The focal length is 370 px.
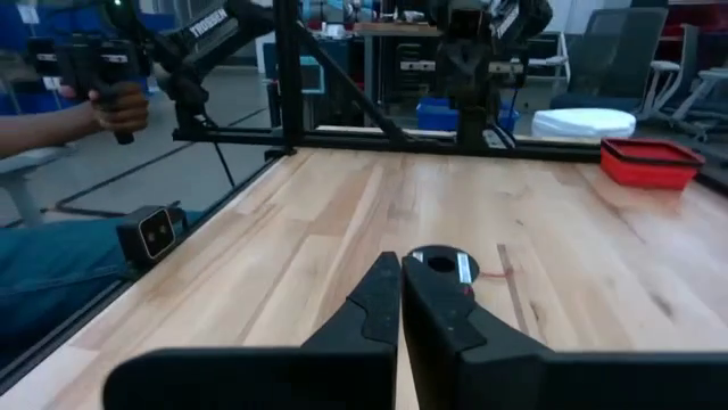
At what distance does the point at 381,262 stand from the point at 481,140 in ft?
2.178

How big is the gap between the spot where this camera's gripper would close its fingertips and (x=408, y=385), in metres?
0.186

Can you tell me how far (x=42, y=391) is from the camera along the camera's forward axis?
0.253 m

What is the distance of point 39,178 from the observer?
258.6 cm

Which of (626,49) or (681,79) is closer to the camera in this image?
(626,49)

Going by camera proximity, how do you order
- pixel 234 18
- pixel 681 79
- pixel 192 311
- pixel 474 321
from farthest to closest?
pixel 681 79
pixel 234 18
pixel 192 311
pixel 474 321

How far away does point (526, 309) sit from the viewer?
0.330m

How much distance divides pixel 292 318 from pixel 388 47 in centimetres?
255.5

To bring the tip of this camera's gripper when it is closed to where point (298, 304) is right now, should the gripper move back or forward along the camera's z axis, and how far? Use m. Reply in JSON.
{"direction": "forward", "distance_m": 0.225}

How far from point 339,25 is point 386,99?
2.514 feet

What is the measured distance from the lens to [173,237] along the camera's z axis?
1.354ft

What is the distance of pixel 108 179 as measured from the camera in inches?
101.55

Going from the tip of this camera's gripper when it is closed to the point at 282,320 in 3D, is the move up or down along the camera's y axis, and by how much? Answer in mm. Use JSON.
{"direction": "down", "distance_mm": 79}

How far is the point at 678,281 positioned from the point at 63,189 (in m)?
3.095

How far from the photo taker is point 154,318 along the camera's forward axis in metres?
0.317

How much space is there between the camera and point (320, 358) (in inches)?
1.39

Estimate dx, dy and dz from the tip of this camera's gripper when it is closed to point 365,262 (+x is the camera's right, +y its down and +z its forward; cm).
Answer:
(-1.1, 4.1, 28.6)

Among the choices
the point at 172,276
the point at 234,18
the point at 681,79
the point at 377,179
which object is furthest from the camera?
the point at 681,79

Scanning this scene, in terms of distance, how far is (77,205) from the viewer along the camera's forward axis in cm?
221.8

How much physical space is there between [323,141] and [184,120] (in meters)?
0.309

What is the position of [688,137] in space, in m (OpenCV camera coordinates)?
(2.809, -0.607, 3.172)

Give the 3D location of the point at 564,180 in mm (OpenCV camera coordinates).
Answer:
(330, -44, 607)

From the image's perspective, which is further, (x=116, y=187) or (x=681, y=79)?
(x=681, y=79)

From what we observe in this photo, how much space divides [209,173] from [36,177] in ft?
3.985

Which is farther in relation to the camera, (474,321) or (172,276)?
(172,276)

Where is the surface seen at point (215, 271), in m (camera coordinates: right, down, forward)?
(-0.155, 0.067, 0.379)

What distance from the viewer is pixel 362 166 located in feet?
2.170
